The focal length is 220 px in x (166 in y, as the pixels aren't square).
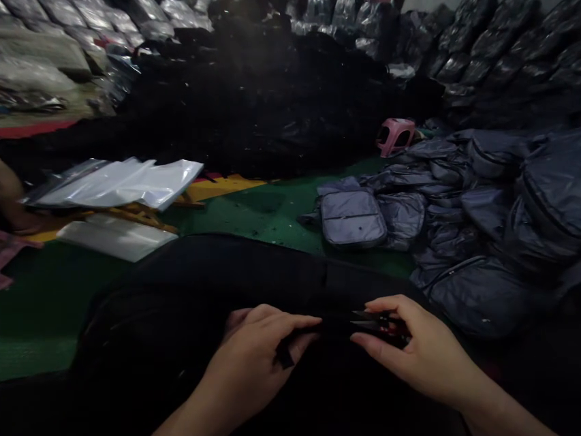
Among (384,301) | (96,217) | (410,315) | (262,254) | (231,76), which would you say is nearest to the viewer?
(410,315)

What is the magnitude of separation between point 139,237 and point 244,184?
788 millimetres

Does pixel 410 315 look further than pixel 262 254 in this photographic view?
No

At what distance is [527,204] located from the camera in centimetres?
71.6

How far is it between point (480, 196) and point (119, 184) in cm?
169.6

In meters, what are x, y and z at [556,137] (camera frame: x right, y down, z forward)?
(1.102, -0.454, 0.705)

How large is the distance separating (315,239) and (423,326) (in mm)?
1072

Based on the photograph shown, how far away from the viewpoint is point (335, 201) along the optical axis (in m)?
1.29

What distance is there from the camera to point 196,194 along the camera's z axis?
162.1cm

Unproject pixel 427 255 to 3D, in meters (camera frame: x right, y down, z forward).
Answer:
(0.747, 0.275, 1.048)

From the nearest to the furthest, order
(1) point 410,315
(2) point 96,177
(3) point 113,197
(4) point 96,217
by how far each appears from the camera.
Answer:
(1) point 410,315 < (3) point 113,197 < (2) point 96,177 < (4) point 96,217

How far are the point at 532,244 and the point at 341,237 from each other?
78.8 cm

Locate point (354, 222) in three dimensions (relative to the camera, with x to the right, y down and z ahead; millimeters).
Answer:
(359, 29, 1162)

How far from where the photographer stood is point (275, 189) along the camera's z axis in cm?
171.4

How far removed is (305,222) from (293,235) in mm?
133

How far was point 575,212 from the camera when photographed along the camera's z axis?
0.58m

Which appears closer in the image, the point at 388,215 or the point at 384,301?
the point at 384,301

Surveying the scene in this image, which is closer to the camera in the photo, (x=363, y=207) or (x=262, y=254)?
(x=262, y=254)

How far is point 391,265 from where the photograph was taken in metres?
1.09

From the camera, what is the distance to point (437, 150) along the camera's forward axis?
1302 mm

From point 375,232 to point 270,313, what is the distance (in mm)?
969

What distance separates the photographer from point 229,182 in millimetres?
1734

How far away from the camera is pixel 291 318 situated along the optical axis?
222mm
